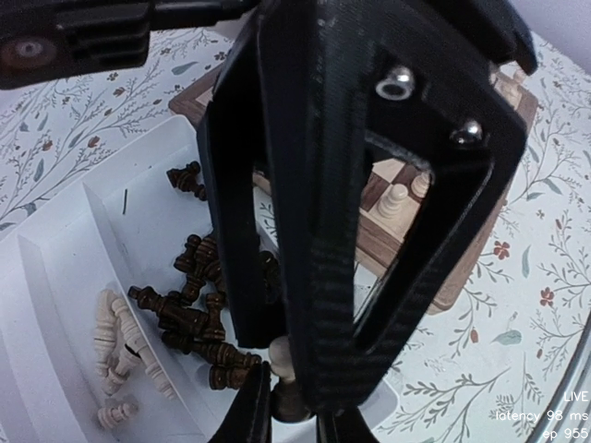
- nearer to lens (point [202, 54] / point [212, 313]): point [212, 313]
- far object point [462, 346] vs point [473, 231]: point [462, 346]
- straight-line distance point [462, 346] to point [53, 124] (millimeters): 475
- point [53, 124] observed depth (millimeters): 295
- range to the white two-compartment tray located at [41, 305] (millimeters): 186
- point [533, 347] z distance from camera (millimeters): 187
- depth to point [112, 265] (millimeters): 195
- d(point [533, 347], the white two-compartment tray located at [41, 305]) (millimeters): 391
